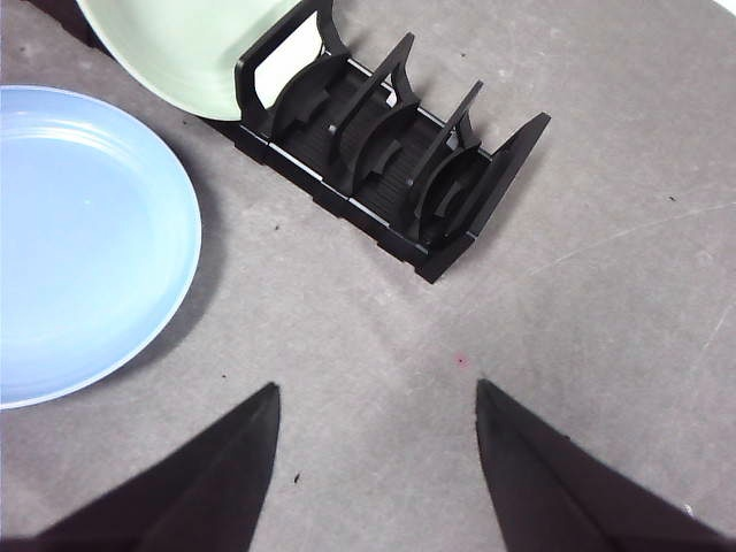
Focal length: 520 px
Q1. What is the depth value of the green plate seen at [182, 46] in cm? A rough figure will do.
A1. Close to 34 centimetres.

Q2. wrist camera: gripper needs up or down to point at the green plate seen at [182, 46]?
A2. Direction: up.

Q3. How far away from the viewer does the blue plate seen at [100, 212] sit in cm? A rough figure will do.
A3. Around 33 centimetres.

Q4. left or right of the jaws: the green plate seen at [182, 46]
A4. left

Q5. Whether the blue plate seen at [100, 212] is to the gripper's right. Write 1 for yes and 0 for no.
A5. 0

